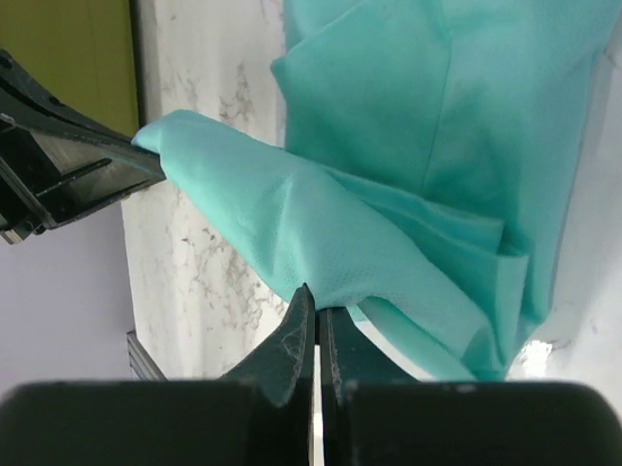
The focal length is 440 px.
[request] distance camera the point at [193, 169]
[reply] The point at [193, 169] sits about 20.8 centimeters away.
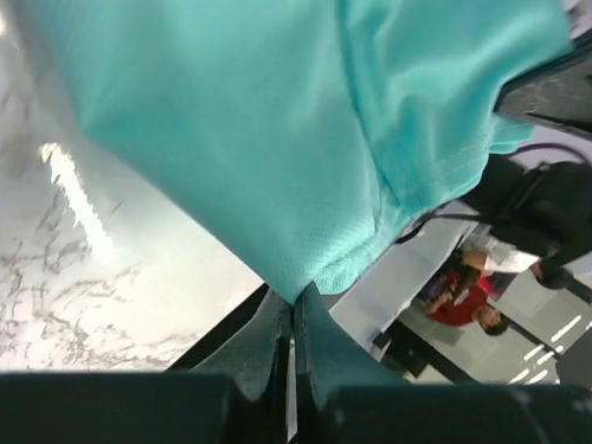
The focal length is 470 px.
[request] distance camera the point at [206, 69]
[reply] The point at [206, 69] sits about 13.3 centimeters away.
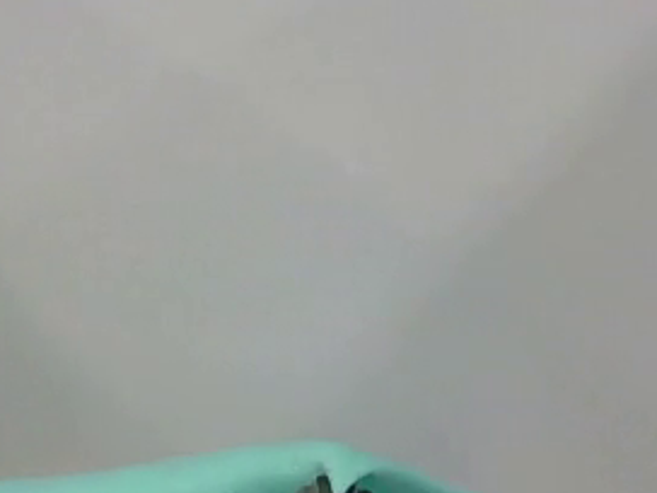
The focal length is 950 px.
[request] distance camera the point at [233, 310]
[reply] The point at [233, 310] sits about 79.4 centimeters away.
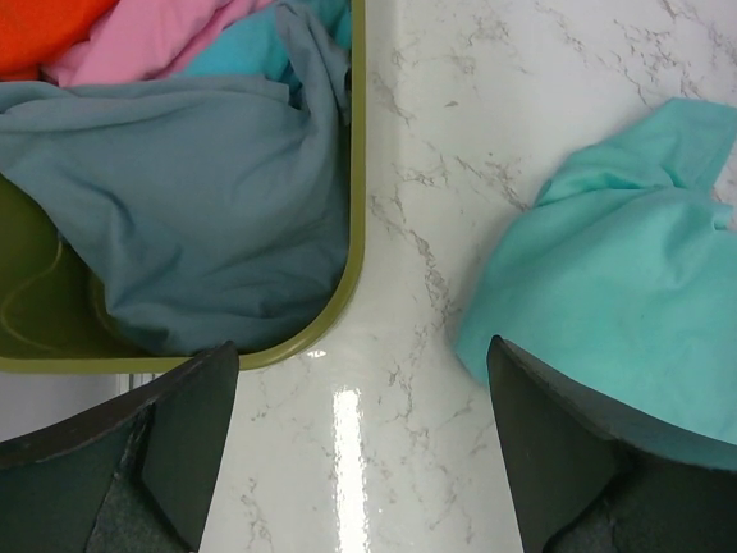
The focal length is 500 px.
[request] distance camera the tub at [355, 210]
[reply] The tub at [355, 210] sits about 29.3 centimeters away.
